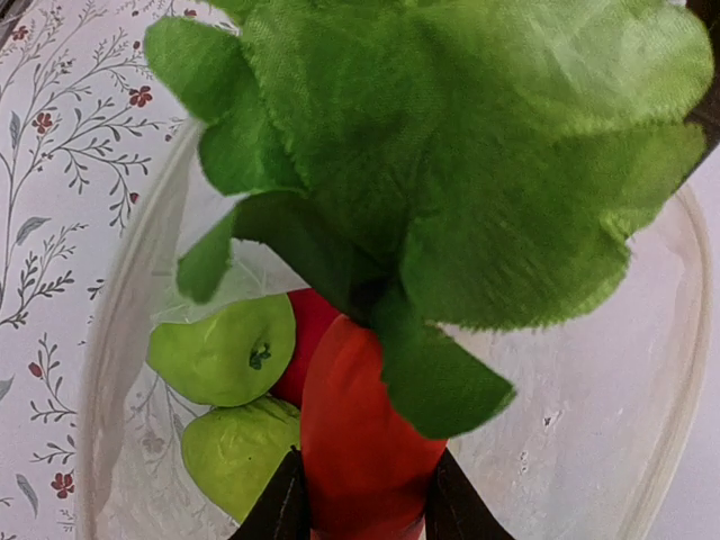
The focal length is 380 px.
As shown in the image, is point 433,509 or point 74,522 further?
point 74,522

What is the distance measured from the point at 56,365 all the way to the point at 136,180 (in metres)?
0.134

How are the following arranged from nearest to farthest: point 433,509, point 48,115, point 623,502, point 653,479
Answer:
point 433,509
point 48,115
point 653,479
point 623,502

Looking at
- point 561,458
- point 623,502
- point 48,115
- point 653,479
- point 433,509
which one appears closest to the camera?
point 433,509

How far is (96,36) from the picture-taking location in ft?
0.700

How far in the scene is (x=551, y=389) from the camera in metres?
0.477

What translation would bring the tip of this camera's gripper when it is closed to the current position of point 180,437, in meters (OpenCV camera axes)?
(-0.123, 0.061, 0.127)

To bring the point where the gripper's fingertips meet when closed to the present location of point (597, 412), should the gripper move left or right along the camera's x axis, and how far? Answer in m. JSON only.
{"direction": "right", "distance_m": 0.334}

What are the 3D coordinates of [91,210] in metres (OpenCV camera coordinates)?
(-0.178, -0.037, 0.208)

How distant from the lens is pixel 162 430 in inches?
8.45

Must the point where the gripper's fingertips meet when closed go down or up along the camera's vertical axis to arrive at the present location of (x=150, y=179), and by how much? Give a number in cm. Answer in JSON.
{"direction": "up", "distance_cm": 11.4}

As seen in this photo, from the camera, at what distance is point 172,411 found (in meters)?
0.221

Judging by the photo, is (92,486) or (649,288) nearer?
(92,486)

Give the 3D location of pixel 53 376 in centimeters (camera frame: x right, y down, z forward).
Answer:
(-19.3, 6.8, 18.0)

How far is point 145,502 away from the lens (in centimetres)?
19.6

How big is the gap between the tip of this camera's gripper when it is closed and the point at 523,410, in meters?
0.416

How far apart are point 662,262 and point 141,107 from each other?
1.975ft

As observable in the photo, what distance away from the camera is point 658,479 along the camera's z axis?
347 millimetres

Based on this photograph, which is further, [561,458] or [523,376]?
[561,458]

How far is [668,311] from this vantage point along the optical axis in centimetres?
39.0

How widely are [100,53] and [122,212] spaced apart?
13.4 cm

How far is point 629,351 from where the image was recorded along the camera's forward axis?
0.429 metres

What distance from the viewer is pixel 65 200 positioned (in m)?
0.198

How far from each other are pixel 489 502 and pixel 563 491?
0.182 metres

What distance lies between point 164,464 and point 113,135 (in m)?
0.229

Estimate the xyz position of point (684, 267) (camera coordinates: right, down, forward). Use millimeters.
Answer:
(422, -1, 378)

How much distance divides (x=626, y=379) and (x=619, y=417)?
55 mm
